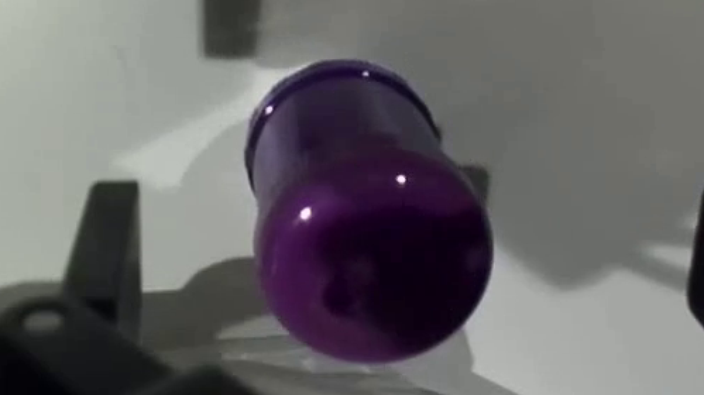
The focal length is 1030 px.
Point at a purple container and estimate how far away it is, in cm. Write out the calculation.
Position in the image: (374, 230)
Edge pixels: (257, 221), (479, 199)
Apparent size = √((479 − 257)² + (221 − 199)²) = 223 px
Real size ≈ 4.2 cm
Depth = focal length × real size / apparent size = 1030 × 4.2 / 223 = 19.4 cm
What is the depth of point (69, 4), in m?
0.24
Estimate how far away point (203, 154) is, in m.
0.25
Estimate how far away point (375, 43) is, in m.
0.24
